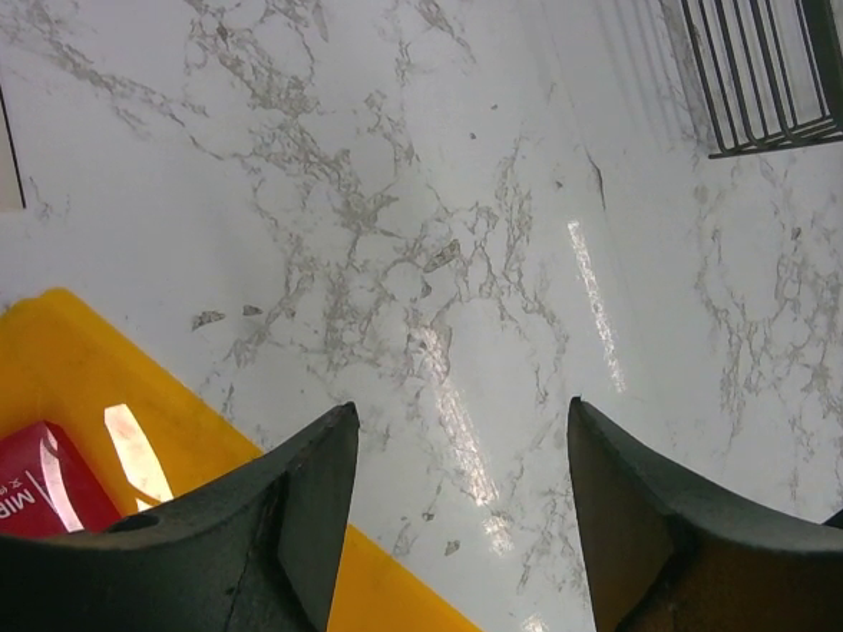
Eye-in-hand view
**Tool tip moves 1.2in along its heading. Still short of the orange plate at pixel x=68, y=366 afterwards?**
yes

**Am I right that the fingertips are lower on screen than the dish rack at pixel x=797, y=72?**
yes

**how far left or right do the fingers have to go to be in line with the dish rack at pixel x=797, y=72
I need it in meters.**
0.248 to the right

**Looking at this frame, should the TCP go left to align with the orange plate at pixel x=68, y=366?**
yes

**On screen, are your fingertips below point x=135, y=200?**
yes

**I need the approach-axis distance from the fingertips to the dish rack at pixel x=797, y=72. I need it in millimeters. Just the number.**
338

